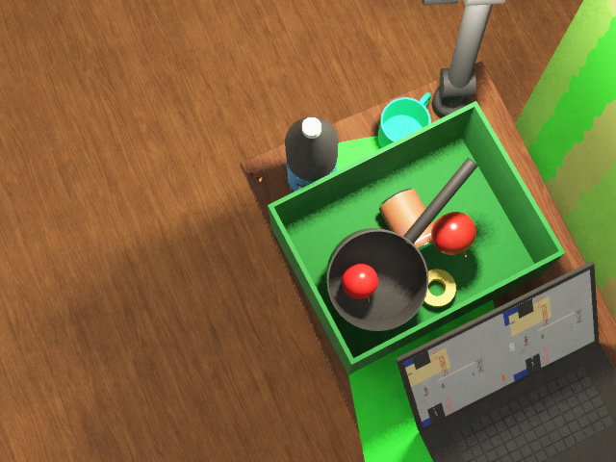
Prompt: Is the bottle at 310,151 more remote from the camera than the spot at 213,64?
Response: No.

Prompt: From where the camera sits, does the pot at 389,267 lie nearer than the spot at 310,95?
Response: Yes.

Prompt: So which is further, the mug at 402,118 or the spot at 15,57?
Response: spot at 15,57

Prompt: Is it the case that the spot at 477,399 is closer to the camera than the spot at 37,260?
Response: Yes.

